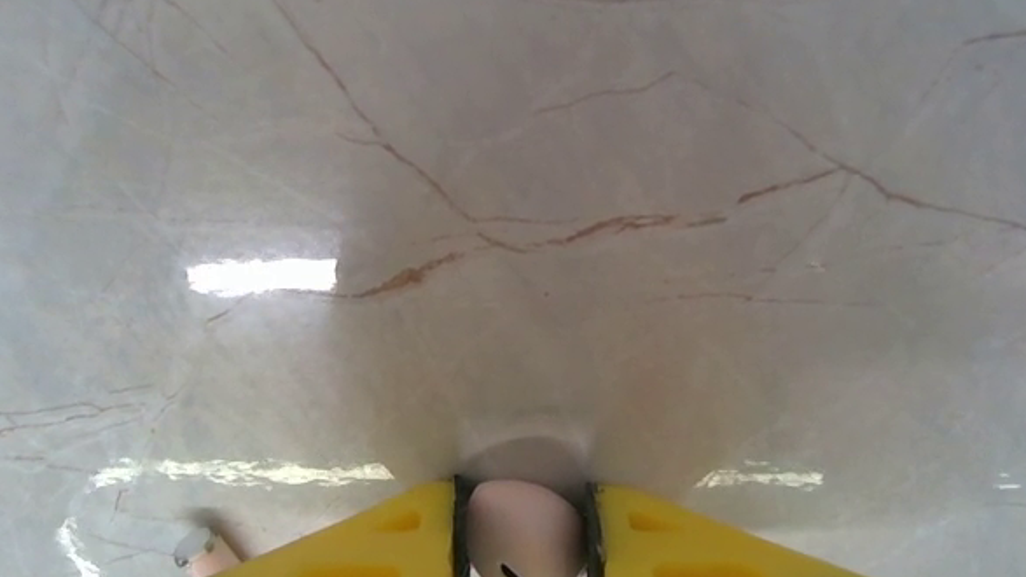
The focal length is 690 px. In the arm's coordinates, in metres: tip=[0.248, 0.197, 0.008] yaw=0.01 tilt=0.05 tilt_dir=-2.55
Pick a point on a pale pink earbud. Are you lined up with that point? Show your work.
Pale pink earbud: pixel (526, 544)
Spot straight below the gripper: (527, 522)
Offset right in the picture ≈ 0.001 m
Offset up in the picture ≈ 0.003 m
Picture right, in the arm's axes = (cos(yaw), sin(yaw)) = (cos(0.01), sin(0.01)) = (1.000, 0.010)
Picture up, in the arm's axes = (-sin(yaw), cos(yaw)) = (-0.010, 1.000)
Move = offset right × picture right + offset up × picture up = 0.001 × (1.000, 0.010) + 0.003 × (-0.010, 1.000) = (0.001, 0.003) m
New position = tip + move = (0.248, 0.197) + (0.001, 0.003) = (0.249, 0.200) m
Distance to move = √(0.001² + 0.003²) = 0.003 m
Lined up (within 0.02 m)? 0.003 < 0.02, so yes
